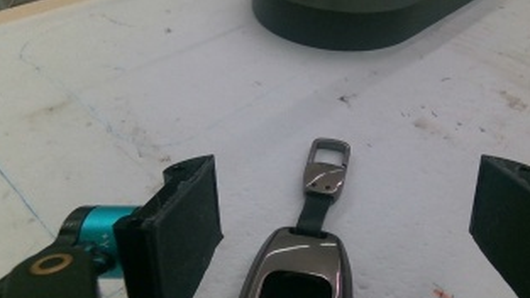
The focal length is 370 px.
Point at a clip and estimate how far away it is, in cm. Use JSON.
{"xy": [324, 175], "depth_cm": 18.4}
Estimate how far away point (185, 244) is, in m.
0.08
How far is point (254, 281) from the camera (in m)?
0.13
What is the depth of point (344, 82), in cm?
25.6
